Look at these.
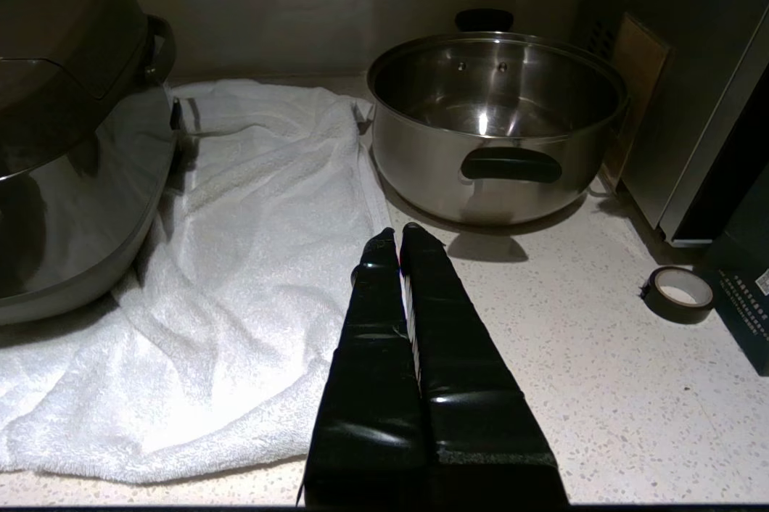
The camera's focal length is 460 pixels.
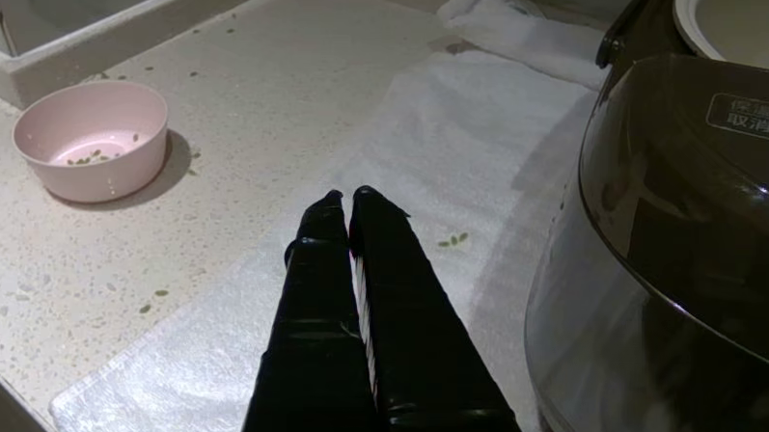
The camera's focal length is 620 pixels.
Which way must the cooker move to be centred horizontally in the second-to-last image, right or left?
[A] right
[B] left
[A]
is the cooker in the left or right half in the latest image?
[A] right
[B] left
[A]
